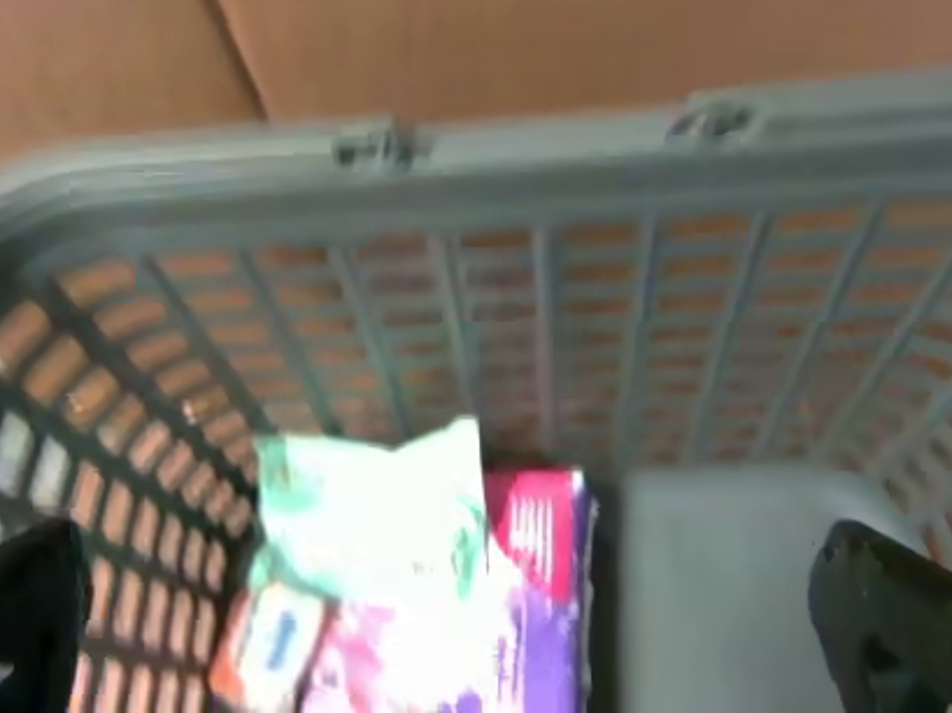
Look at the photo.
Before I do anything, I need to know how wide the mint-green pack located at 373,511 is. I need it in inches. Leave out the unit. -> 2.8
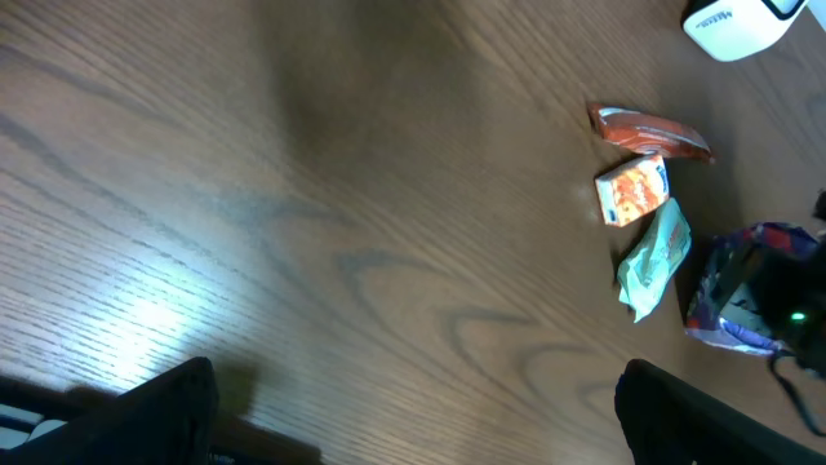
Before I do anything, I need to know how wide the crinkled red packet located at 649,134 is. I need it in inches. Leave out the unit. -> 1.5
